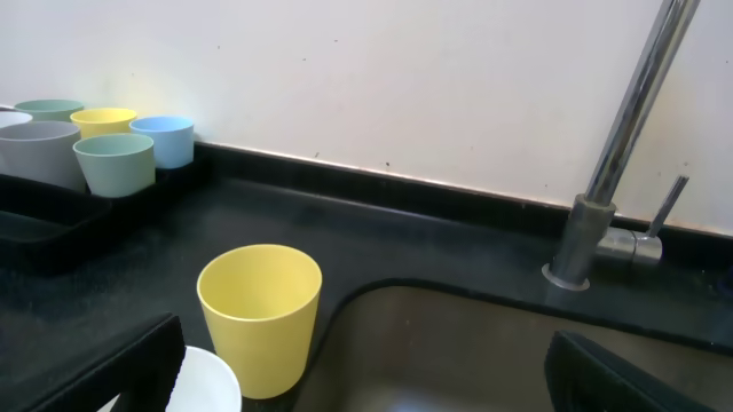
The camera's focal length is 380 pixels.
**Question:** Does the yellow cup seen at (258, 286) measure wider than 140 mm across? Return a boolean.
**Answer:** false

